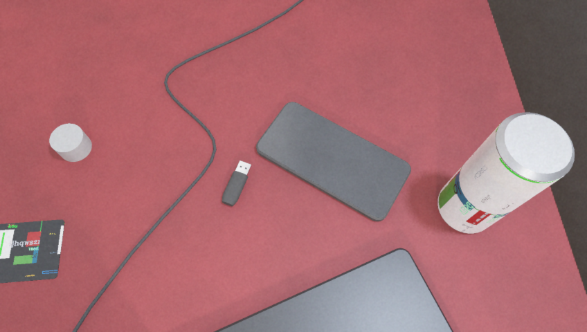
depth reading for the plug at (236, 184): 414 mm
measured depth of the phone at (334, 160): 428 mm
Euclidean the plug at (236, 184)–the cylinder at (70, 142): 161 mm
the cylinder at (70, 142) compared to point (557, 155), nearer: point (557, 155)
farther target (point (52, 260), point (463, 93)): point (463, 93)
